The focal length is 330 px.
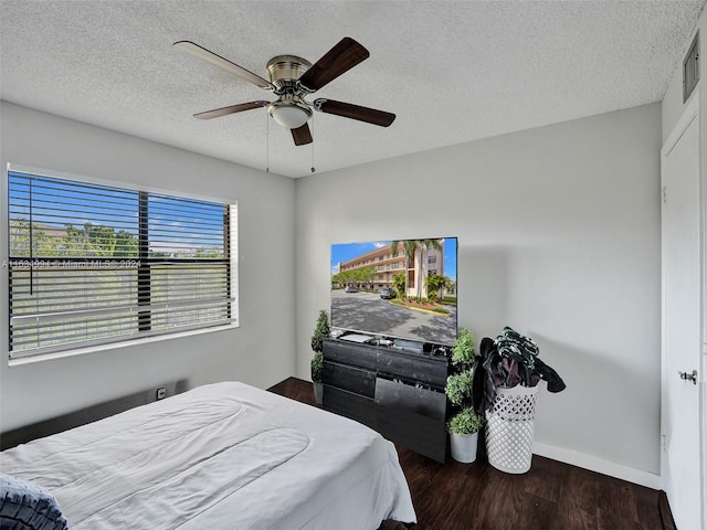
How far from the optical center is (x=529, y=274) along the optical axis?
102 inches

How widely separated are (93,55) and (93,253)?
1.46 metres

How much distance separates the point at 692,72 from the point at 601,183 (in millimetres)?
896

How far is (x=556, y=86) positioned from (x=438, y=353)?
1.96 metres

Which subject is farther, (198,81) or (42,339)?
(42,339)

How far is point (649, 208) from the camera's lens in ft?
7.13

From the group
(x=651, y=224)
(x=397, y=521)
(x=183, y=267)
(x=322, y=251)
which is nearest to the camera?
(x=397, y=521)

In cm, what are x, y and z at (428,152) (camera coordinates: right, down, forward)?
(69, -103, 308)

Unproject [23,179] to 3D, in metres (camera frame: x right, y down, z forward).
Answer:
(-2.20, -0.57, 2.23)

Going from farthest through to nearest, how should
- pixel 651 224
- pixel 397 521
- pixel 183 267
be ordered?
pixel 183 267 > pixel 651 224 > pixel 397 521

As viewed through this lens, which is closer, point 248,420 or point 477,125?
point 248,420

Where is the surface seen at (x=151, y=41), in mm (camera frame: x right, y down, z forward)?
(-931, -1033, 1546)

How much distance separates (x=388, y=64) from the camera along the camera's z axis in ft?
5.66

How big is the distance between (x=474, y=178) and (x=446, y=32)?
1517 mm

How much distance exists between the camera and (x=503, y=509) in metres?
1.99

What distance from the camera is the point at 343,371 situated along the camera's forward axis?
3139 millimetres

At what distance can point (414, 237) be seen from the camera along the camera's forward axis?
10.5 feet

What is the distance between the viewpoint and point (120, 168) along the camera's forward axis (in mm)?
2635

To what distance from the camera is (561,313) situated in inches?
96.6

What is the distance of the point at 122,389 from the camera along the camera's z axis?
261cm

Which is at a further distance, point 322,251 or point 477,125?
point 322,251

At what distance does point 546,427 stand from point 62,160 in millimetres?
4006

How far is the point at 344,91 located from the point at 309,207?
81.4 inches
